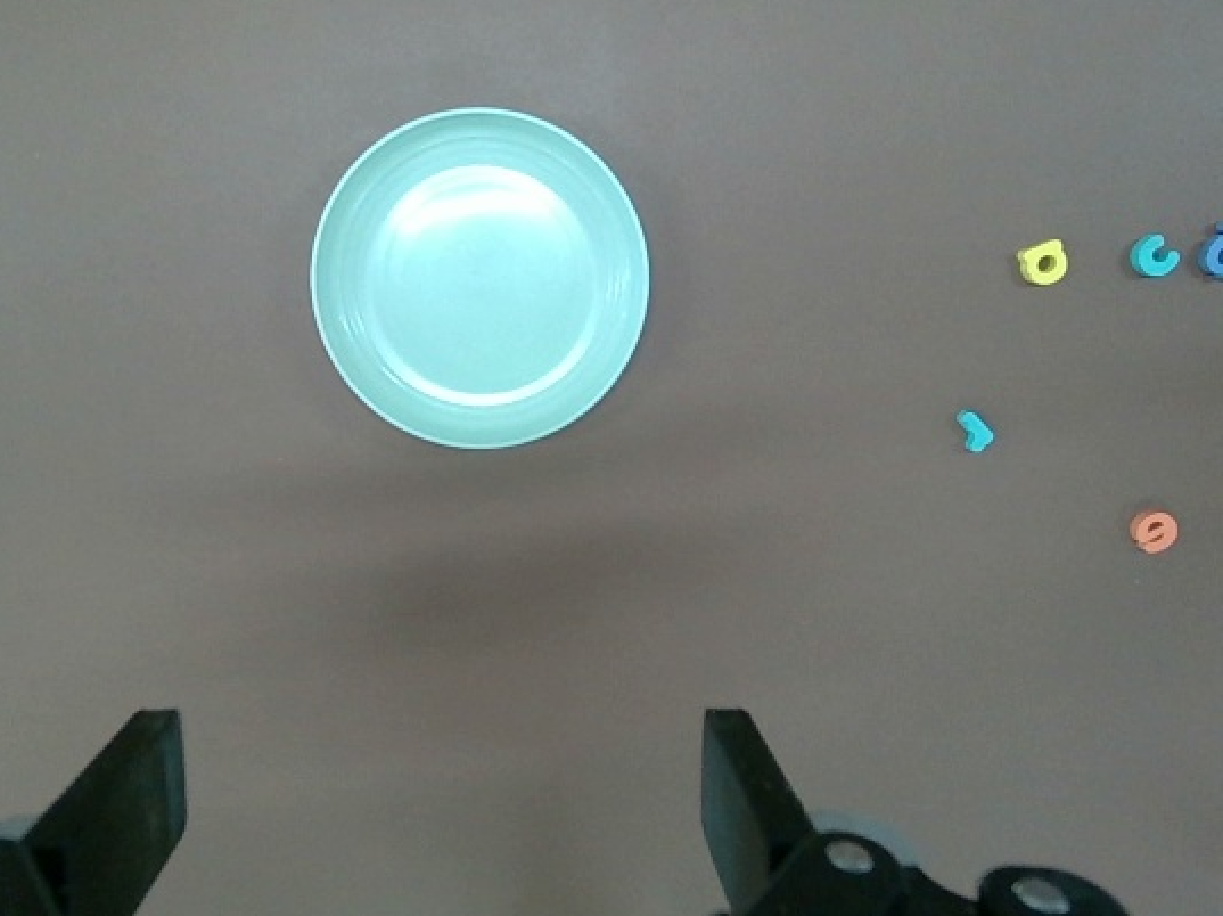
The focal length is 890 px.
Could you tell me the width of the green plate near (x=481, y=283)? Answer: 195 mm.
